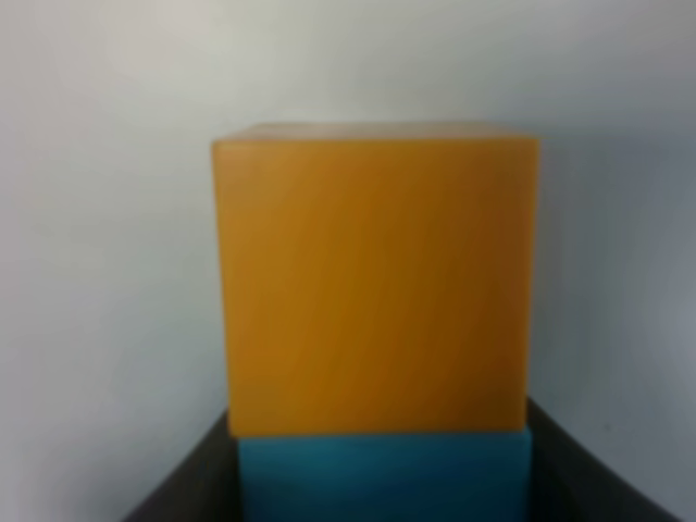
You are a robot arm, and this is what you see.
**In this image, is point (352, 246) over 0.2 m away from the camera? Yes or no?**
no

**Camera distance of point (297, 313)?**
0.094 m

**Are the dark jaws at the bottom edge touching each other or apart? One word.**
Apart

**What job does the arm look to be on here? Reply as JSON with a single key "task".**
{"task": "handling or stacking coloured blocks"}

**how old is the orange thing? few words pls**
Can't tell from the photo.

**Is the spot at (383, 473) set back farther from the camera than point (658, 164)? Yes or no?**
no

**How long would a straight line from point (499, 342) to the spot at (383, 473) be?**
0.027 m

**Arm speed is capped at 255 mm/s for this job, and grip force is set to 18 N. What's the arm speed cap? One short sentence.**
The arm speed cap is 255 mm/s.

